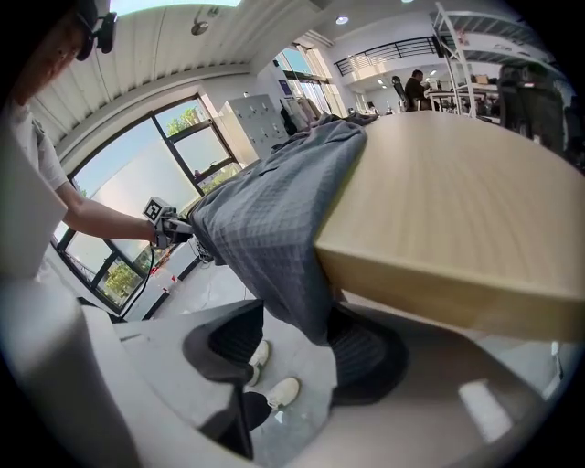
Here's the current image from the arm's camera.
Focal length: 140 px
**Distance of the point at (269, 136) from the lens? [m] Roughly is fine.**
2.1 metres.

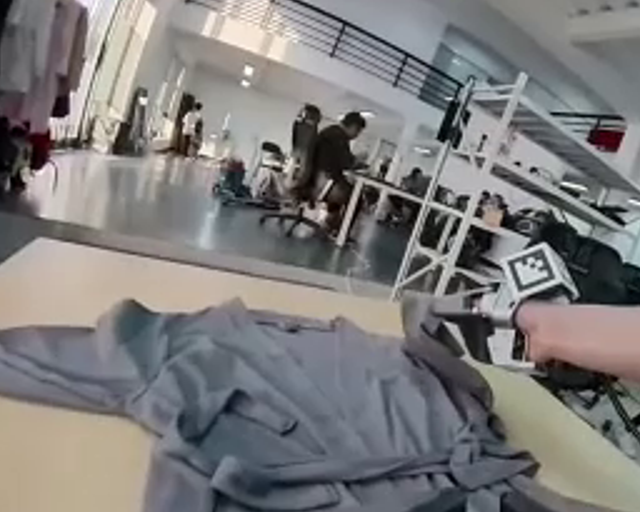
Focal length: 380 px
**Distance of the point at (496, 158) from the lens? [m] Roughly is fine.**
2.2 metres.

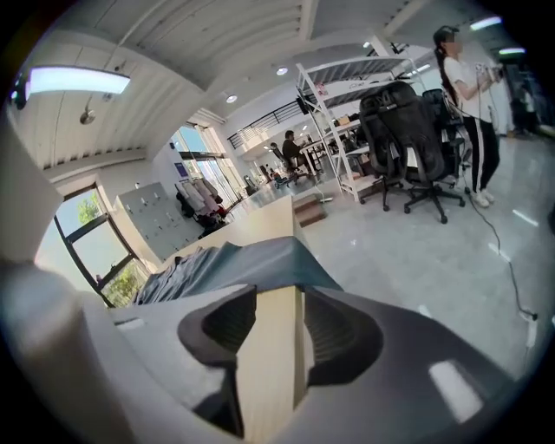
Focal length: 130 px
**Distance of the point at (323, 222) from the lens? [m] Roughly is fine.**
1.7 metres.

